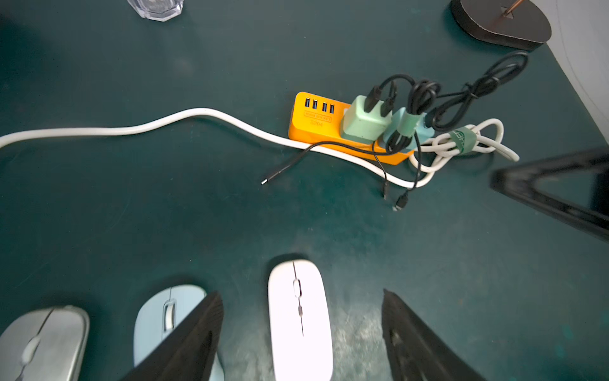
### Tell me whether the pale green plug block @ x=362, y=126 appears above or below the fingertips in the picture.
above

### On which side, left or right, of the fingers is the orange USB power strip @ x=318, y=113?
right

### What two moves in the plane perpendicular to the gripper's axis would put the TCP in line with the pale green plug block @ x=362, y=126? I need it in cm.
right 6.4 cm, up 3.9 cm

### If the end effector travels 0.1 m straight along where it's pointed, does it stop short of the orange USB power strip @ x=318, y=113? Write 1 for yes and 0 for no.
1

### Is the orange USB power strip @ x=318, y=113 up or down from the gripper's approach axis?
up

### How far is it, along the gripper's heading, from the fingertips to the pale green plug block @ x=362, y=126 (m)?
0.161 m

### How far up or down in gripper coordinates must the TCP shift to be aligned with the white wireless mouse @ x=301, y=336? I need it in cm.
down 11.6 cm

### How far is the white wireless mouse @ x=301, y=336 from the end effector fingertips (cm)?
12.7 cm

